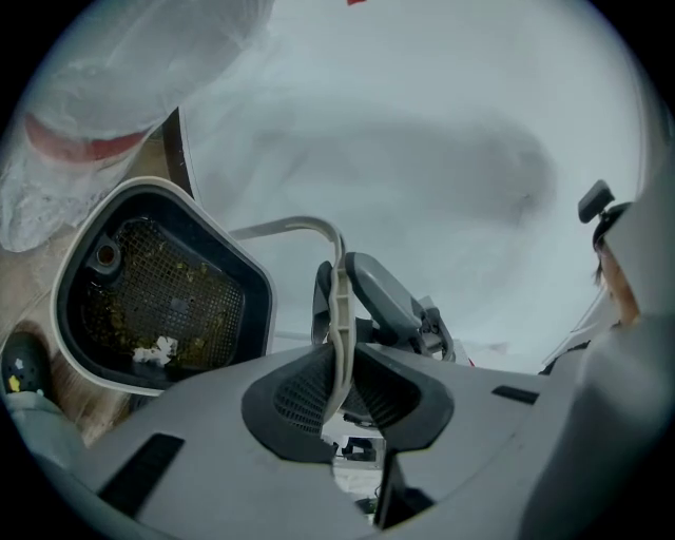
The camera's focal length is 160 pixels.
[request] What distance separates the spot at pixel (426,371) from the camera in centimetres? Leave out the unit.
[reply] 6.4
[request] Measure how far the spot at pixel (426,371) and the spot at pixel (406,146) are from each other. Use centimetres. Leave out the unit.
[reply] 32.0
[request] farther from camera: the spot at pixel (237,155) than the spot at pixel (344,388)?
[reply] Yes
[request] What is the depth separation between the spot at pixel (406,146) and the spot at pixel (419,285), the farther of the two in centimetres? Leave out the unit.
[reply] 14.5
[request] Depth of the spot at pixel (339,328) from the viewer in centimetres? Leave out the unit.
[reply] 10.3
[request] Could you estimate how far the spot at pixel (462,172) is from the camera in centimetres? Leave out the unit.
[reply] 23.0
